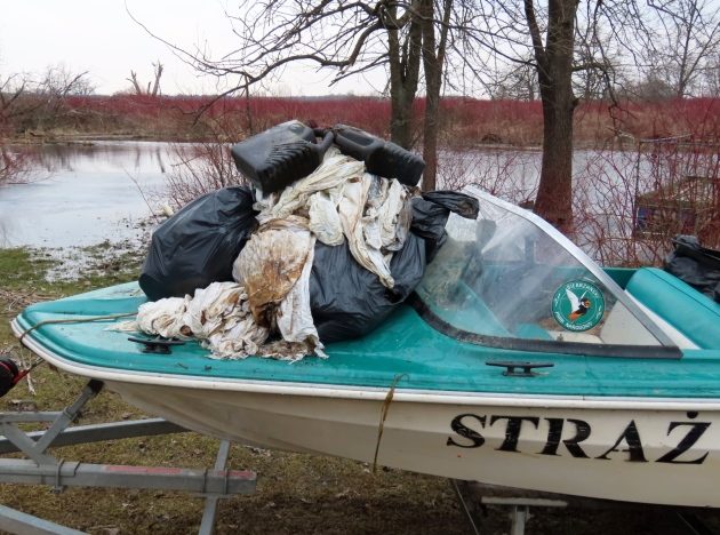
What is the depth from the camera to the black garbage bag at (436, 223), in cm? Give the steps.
Edge pixels: (429, 192), (429, 263)
Physical span across the line of sight ≈ 28.5 cm
Span in the image = 263 − 192 = 71 px
Focal length ≈ 680 px
Depth = focal length × physical span / span in the image = 680 × 28.5 / 71 = 273.0 cm
